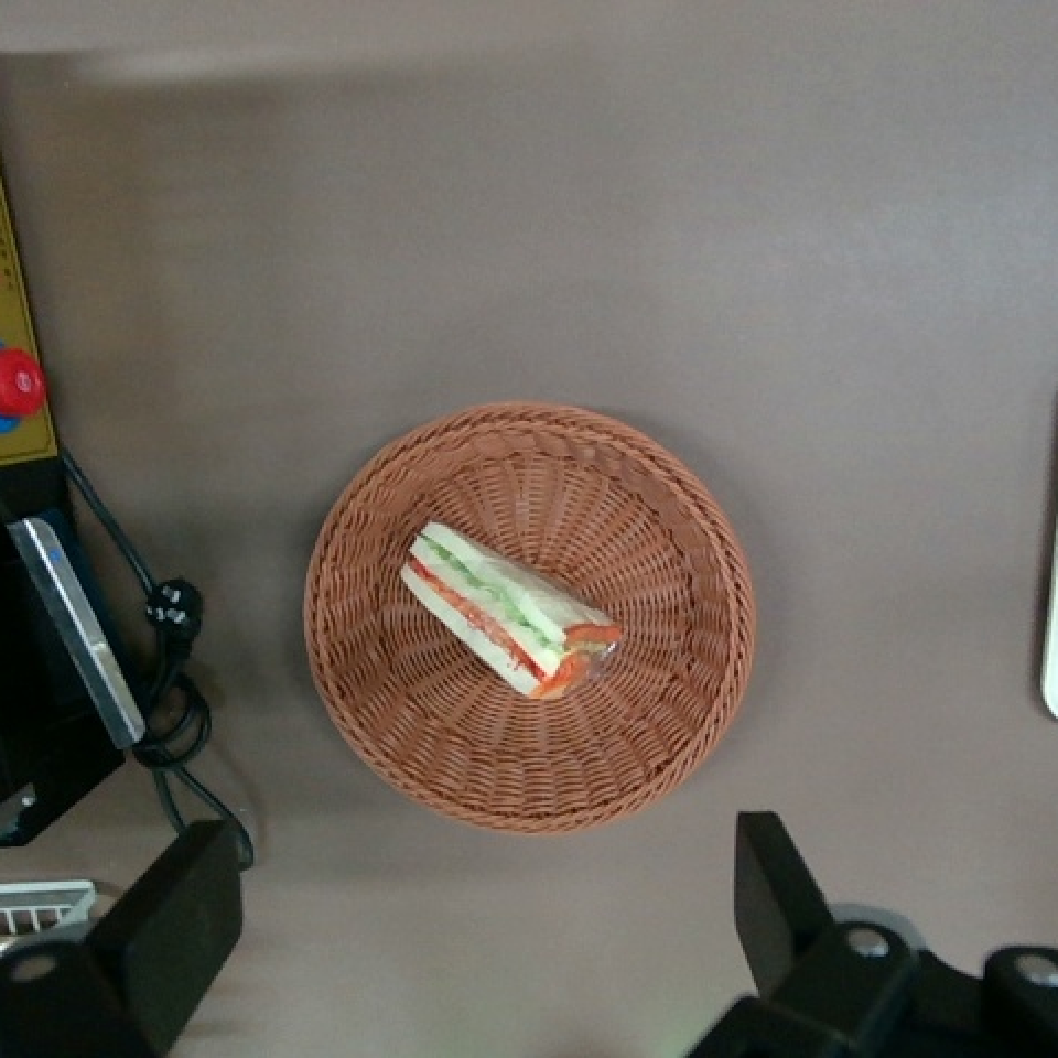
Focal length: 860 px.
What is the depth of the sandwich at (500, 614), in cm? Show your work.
Physical size ≈ 5.9 cm
Edges: (477, 655), (526, 572)
Apparent size = √((526 − 477)² + (655 − 572)²) = 96 px
Distance = focal length × physical size / apparent size = 860 × 5.9 / 96 = 52.9 cm
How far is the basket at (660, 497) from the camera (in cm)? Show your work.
Physical size ≈ 29.3 cm
Edges: (303, 618), (754, 618)
Apparent size = 754 − 303 = 451 px
Distance = focal length × physical size / apparent size = 860 × 29.3 / 451 = 55.9 cm
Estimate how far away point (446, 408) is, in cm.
58.4
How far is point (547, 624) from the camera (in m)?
0.491
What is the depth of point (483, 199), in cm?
55.4
